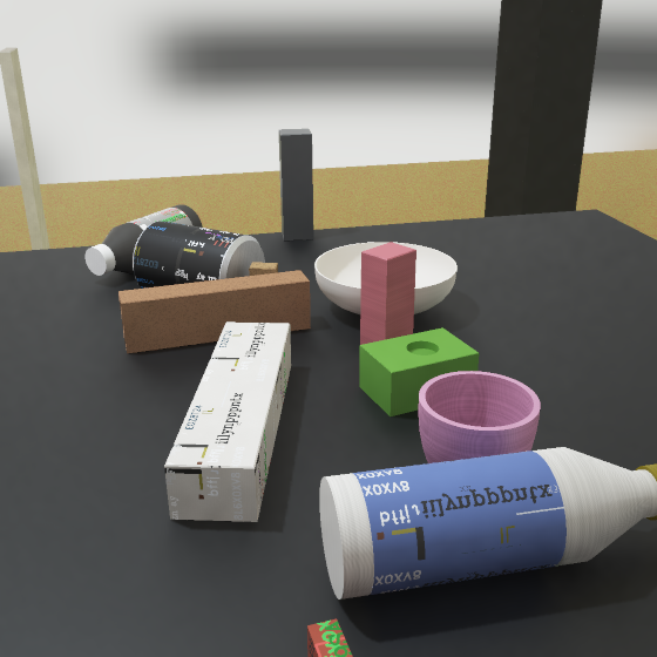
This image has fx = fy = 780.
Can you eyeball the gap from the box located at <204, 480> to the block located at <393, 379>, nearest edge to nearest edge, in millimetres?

57

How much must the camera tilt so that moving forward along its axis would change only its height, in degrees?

65

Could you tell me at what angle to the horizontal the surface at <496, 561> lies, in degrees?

81

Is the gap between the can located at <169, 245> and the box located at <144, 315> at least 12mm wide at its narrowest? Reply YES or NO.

NO

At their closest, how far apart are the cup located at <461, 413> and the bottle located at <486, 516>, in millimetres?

8

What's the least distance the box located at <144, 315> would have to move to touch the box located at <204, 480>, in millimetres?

47

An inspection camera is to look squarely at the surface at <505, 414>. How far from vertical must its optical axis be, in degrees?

81

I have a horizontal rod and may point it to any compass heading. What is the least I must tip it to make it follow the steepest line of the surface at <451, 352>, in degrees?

1

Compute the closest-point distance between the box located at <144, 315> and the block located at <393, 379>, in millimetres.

117

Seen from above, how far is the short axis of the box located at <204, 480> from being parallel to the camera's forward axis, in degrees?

87

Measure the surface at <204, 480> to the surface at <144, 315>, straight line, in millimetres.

244

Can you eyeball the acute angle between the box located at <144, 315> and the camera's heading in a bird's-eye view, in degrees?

72

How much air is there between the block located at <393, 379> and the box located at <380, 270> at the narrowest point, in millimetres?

20

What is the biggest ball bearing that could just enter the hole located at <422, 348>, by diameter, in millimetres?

25

